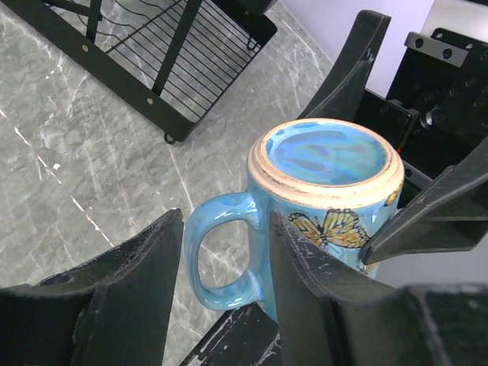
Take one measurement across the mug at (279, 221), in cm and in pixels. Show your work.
True size ≈ 12.5 cm
Edges: (184, 265), (402, 166)
Size in pixels = √((402 − 184)² + (265 − 166)²) = 239 px
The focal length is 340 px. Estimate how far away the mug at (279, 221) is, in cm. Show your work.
Depth = focal length × true size ÷ size in pixels = 340 × 12.5 ÷ 239 = 17.8 cm
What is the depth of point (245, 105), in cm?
56.4
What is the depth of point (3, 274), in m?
0.32
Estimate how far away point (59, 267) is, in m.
0.35
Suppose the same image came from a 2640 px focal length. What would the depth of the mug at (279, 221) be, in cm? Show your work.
Depth = focal length × true size ÷ size in pixels = 2640 × 12.5 ÷ 239 = 138.1 cm
